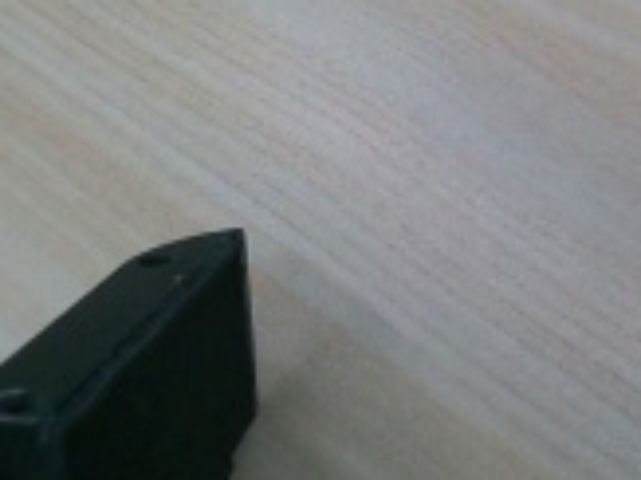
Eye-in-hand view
Prompt: Say whether pixel [509, 76] is located less than 6.8 cm from the camera that shot this. (Y/N)
Response: N.

Prompt: Work out how far pixel [72, 238] is from the camera's viewpoint. Use cm. Round it.
Response: 12 cm, roughly.

Prompt: For this image, determine the depth of pixel [249, 33]. Use cm. Round it.
Response: Approximately 14 cm.

Prompt: What distance separates pixel [458, 25] from the camera? Use cm. Round it.
Response: 13 cm.

